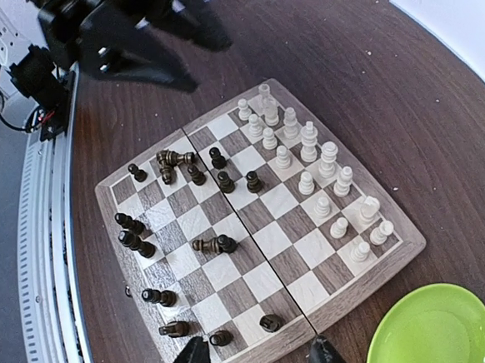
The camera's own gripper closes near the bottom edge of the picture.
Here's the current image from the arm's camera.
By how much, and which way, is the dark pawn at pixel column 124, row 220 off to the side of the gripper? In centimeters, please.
Around 13.4 cm to the left.
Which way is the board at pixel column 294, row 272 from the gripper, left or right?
The answer is right.
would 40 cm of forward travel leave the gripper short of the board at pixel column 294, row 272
No.
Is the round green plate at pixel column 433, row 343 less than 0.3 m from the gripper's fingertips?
Yes.
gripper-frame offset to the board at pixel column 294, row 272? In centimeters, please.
It's 3.6 cm to the right, 8.0 cm down and 14.5 cm forward.
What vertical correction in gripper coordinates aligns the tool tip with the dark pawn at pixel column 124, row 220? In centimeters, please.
You'd move 4.2 cm down.
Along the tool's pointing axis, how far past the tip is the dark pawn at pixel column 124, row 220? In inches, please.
Still 6.9 in.
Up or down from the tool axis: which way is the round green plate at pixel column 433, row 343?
Move the gripper down.
